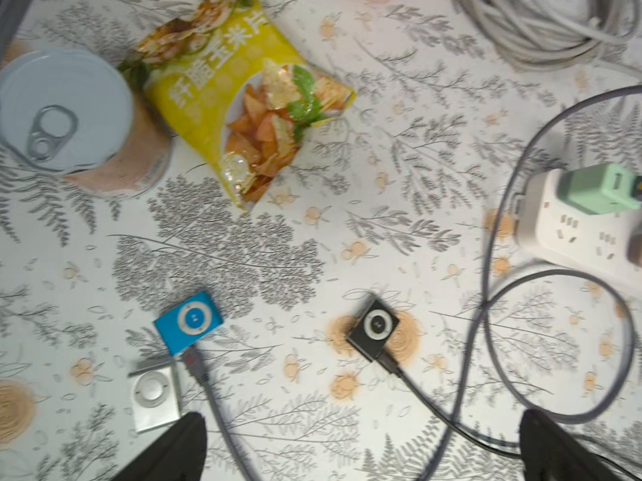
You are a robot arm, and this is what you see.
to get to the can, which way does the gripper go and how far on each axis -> Left 0.170 metres, then up 0.063 metres, then forward 0.139 metres
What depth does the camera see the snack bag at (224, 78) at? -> About 0.229 metres
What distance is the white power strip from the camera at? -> About 0.290 metres
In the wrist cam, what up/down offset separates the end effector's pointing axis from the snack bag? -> Up 0.082 metres
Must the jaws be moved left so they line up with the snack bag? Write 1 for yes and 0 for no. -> 1
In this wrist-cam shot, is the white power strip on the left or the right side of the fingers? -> Right
